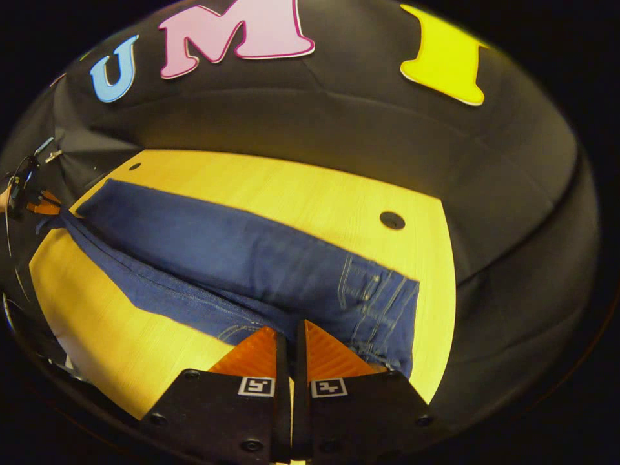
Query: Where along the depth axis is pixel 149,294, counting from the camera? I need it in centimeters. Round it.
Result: roughly 21 centimeters
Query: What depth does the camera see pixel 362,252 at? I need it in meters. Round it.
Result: roughly 0.33 meters
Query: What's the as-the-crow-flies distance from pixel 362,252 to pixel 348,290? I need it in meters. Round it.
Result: roughly 0.09 meters
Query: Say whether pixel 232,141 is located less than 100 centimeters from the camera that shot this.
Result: yes
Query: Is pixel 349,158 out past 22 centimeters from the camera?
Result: yes
